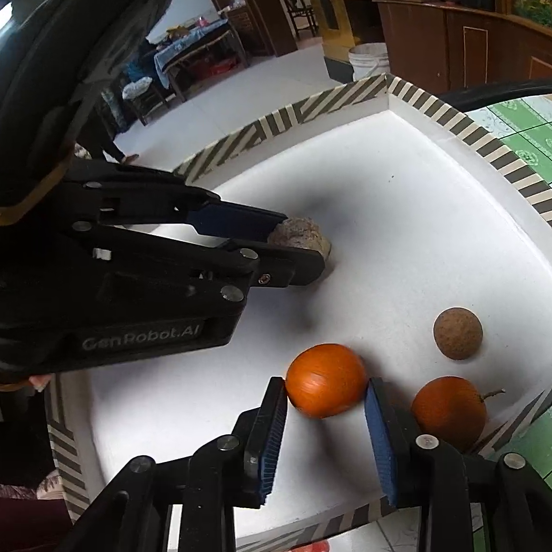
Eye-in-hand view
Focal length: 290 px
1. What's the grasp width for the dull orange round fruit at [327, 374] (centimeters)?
3.1 centimeters
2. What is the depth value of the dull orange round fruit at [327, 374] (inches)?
4.2 inches
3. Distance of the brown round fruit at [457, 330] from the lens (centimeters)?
11.3 centimeters
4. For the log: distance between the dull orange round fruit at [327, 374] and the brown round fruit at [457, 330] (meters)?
0.057 meters
